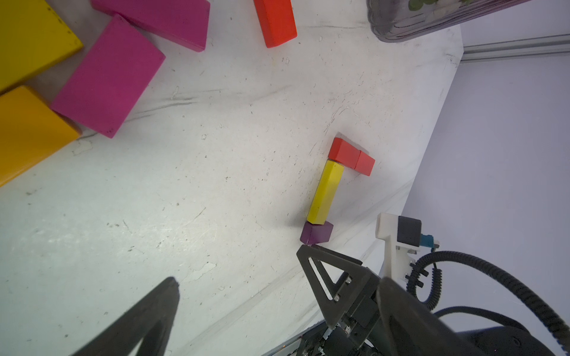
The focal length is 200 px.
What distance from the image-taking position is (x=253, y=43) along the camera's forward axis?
17.5 cm

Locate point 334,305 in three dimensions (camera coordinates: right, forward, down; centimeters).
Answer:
(5.8, 21.7, 13.2)

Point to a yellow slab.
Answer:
[30, 40]

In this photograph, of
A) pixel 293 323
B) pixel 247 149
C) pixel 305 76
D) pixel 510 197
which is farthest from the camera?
pixel 510 197

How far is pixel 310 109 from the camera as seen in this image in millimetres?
240

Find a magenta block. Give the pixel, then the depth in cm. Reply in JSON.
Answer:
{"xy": [107, 77], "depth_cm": 11.3}

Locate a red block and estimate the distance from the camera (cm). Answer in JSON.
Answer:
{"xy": [351, 156], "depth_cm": 30.1}

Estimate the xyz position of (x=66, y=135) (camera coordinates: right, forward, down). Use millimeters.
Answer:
(-117, 109, -21)

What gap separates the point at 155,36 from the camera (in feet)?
0.43

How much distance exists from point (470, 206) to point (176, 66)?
2.359 feet

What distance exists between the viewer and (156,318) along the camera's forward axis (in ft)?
0.26

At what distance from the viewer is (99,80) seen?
0.11 m

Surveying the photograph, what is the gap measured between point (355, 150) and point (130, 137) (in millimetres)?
275

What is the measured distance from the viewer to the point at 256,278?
263 millimetres

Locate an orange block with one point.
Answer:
[27,132]

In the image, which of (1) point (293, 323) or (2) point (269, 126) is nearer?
(2) point (269, 126)

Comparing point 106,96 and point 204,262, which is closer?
point 106,96

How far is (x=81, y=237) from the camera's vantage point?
0.14 m

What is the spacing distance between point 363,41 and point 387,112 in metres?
0.14

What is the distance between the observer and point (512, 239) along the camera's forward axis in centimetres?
48.4

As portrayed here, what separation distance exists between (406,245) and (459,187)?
46.3 cm
